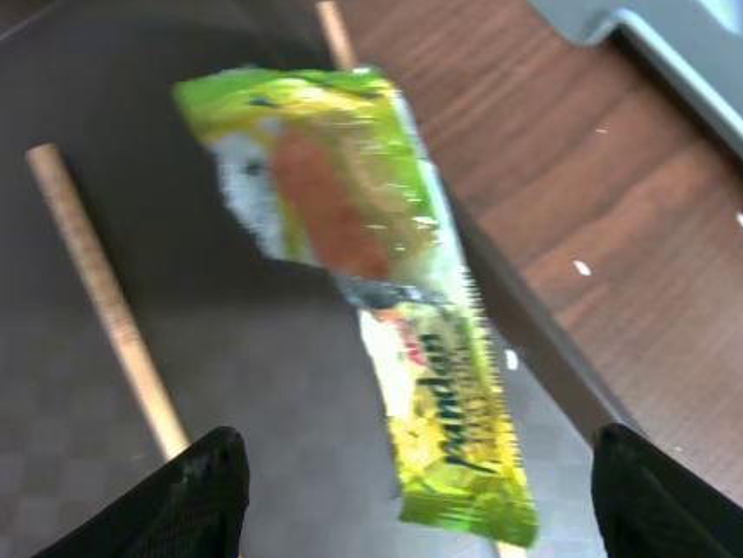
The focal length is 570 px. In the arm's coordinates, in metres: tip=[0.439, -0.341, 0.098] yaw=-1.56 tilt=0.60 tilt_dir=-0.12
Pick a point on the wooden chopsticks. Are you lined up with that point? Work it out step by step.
Wooden chopsticks: pixel (104, 300)
Where the gripper would land if it went straight down: (392, 397)
Gap right in the image ≈ -0.096 m
Gap up in the image ≈ 0.030 m
Image right, in the arm's axes = (cos(yaw), sin(yaw)) = (cos(-1.56), sin(-1.56)) = (0.011, -1.000)
Image up, in the arm's axes = (-sin(yaw), cos(yaw)) = (1.000, 0.011)
Move = gap right × image right + gap up × image up = -0.096 × (0.011, -1.000) + 0.030 × (1.000, 0.011) = (0.029, 0.096) m
Goal = tip + move = (0.439, -0.341) + (0.029, 0.096) = (0.468, -0.245) m
Length of the move = √(0.029² + 0.096²) = 0.100 m
Lined up (within 0.02 m)? 0.100 ≥ 0.02, so no
